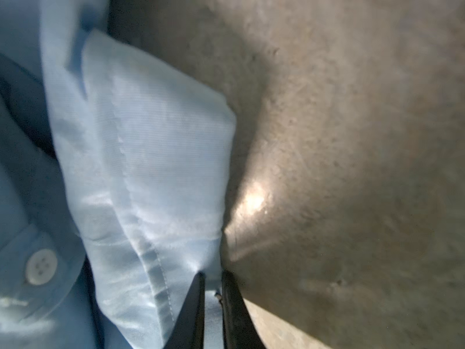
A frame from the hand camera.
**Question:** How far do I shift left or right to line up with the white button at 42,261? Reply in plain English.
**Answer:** Measured sideways from the fingers, the position of the white button at 42,261 is 6.6 centimeters left.

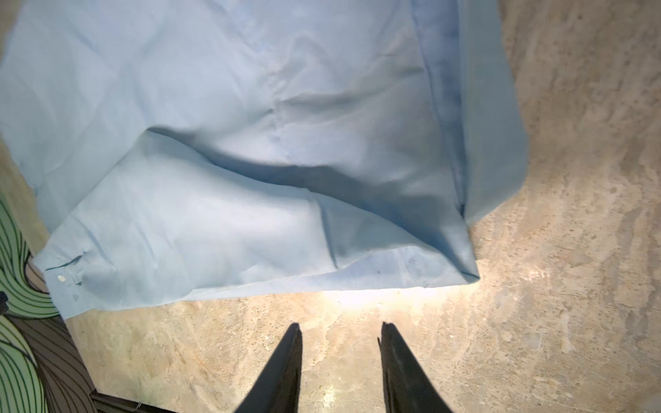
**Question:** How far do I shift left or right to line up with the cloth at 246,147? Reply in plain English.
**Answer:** Measured sideways from the fingers, the position of the cloth at 246,147 is 7.4 centimeters left.

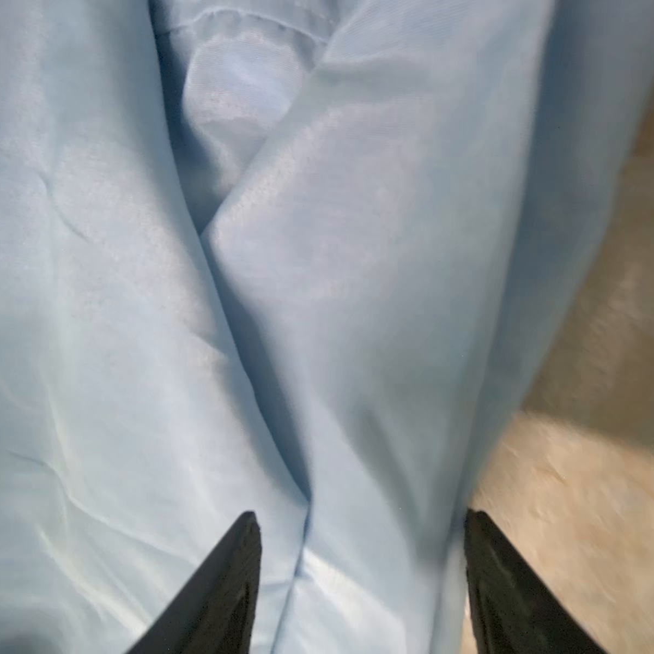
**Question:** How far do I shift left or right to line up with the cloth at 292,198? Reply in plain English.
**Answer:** Measured sideways from the fingers, the position of the cloth at 292,198 is 1.9 centimeters left.

